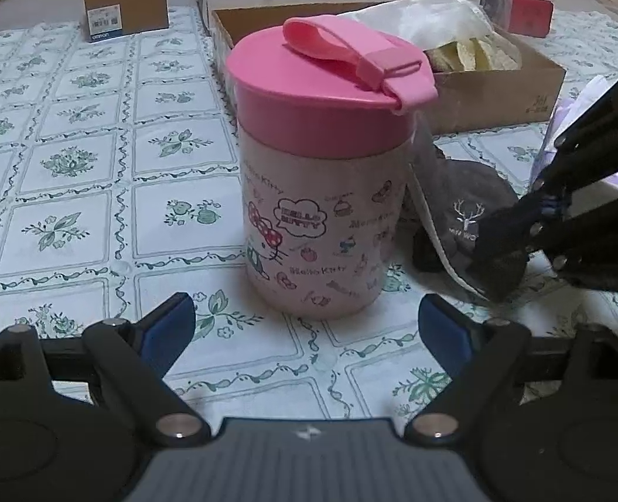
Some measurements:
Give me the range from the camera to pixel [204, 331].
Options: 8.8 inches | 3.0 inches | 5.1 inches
8.8 inches
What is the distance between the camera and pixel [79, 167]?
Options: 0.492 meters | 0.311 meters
0.311 meters
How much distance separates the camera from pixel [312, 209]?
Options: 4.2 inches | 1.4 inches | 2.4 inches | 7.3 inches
7.3 inches
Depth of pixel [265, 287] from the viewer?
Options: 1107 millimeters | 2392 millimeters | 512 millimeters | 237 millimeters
237 millimeters
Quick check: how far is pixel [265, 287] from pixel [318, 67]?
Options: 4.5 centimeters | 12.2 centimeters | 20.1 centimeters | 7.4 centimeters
12.2 centimeters
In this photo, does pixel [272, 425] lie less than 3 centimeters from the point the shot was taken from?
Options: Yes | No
No
